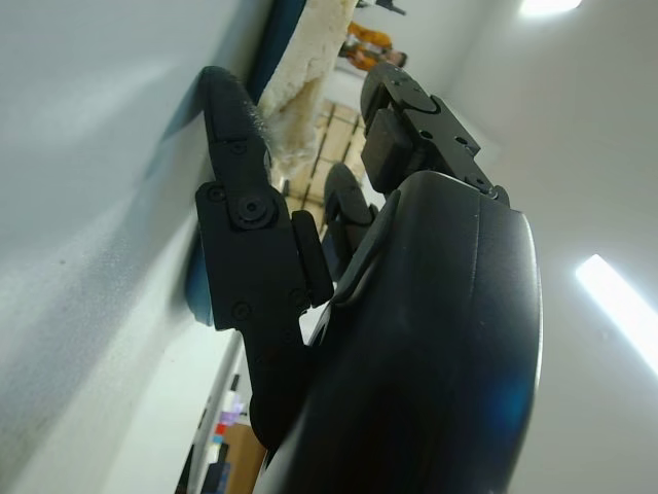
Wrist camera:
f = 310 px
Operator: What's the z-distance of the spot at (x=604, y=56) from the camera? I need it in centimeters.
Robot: 271.5 centimeters or so.
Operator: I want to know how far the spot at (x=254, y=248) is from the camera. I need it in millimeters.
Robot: 82 millimeters from the camera.
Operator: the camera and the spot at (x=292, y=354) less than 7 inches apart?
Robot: Yes
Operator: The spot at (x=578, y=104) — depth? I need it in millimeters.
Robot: The camera is 2903 millimeters from the spot at (x=578, y=104).
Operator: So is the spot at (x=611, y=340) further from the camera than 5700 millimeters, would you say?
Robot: No
